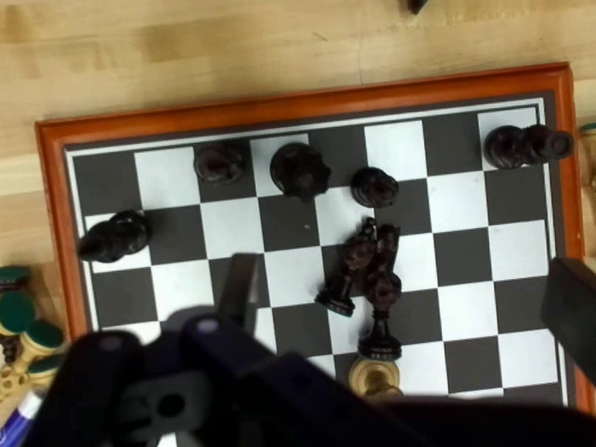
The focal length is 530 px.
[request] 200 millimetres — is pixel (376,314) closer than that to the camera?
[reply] No.
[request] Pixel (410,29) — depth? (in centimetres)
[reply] I'd estimate 37.4 centimetres.
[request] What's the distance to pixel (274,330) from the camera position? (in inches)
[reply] The depth is 14.8 inches.
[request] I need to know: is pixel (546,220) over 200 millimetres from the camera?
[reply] Yes.
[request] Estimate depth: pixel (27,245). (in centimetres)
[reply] Somewhere near 38.6 centimetres.
